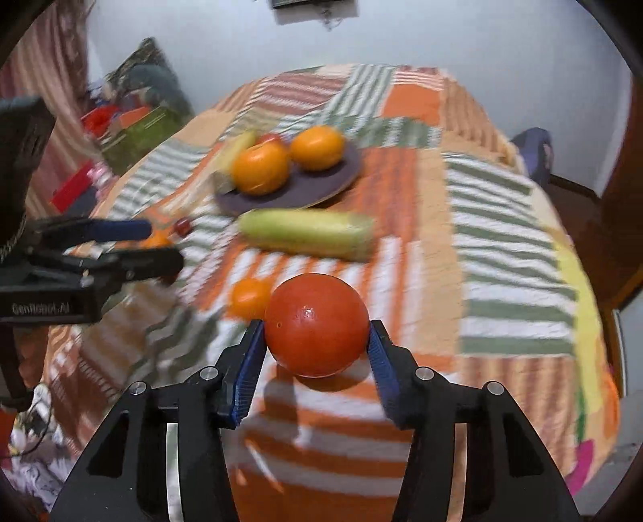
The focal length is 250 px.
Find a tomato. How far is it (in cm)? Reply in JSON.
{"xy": [316, 324], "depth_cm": 9.6}
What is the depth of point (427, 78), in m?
0.424
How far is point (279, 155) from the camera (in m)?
0.251
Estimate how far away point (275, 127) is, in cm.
40.1
